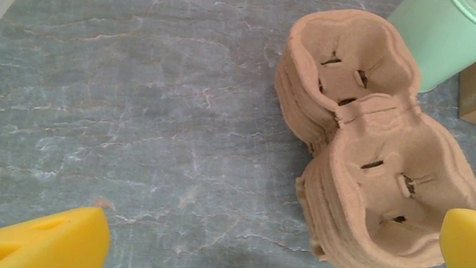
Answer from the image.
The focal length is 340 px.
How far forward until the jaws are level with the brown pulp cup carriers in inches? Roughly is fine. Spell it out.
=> six inches
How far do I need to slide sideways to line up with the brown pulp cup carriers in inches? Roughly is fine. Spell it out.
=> right: three inches
